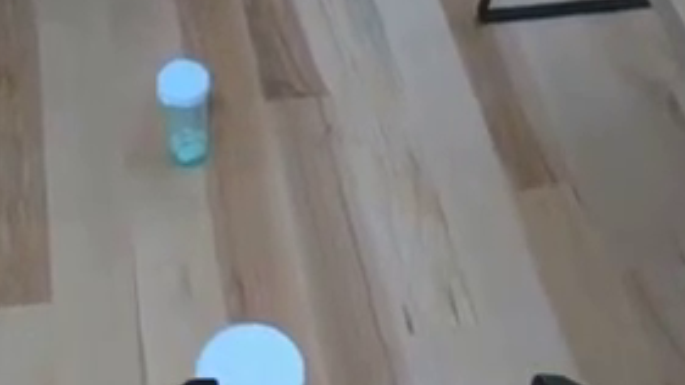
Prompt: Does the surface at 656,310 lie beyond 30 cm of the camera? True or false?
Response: True.

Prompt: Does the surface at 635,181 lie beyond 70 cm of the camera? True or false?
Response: False.

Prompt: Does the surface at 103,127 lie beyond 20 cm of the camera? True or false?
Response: True.

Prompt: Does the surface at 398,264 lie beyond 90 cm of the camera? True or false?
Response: False.

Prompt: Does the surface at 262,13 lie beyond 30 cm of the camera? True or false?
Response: True.

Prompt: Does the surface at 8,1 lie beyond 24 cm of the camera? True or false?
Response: True.

